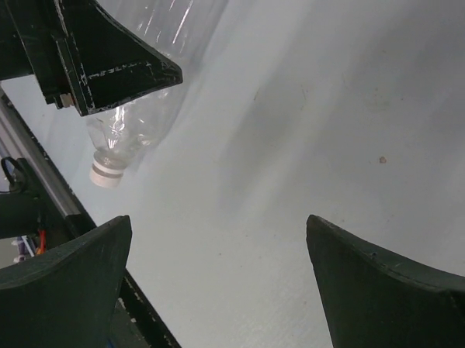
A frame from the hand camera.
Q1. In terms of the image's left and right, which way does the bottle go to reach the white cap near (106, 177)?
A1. Left

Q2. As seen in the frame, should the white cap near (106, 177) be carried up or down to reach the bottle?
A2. Up

